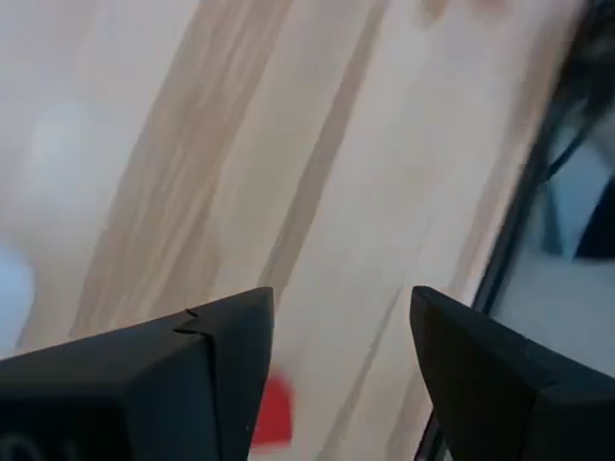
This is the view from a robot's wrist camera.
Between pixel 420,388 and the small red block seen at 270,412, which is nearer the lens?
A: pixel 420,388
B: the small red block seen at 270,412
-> B
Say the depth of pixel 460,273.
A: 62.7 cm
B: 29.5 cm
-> B
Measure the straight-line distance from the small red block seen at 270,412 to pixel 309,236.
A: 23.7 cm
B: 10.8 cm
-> B
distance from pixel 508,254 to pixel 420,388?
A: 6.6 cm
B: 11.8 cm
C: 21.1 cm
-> B
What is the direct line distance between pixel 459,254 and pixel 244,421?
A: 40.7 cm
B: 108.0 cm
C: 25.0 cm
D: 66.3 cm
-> C
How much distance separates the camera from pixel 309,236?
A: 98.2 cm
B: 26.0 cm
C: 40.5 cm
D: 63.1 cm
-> B
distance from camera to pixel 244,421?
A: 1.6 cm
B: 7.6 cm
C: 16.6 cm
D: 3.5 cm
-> B
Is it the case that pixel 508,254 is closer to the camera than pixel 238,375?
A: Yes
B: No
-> B
